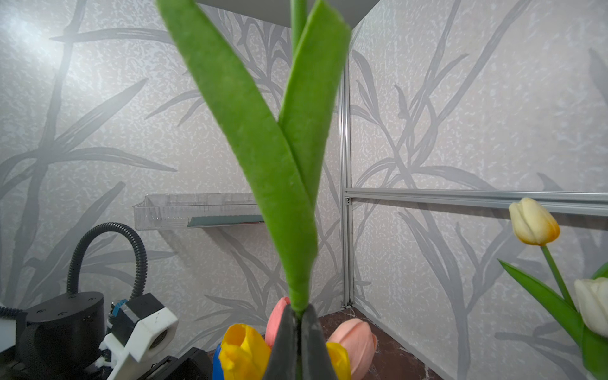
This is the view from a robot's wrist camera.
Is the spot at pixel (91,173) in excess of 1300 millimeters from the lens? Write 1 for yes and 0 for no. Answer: 0
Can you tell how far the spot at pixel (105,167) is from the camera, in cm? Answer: 56.4 centimeters
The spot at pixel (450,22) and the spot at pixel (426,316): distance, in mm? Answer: 665 millimeters
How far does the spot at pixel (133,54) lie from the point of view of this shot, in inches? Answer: 22.9 inches
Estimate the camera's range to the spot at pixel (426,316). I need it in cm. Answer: 55.9 centimeters
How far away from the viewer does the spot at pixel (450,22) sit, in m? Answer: 0.476 meters
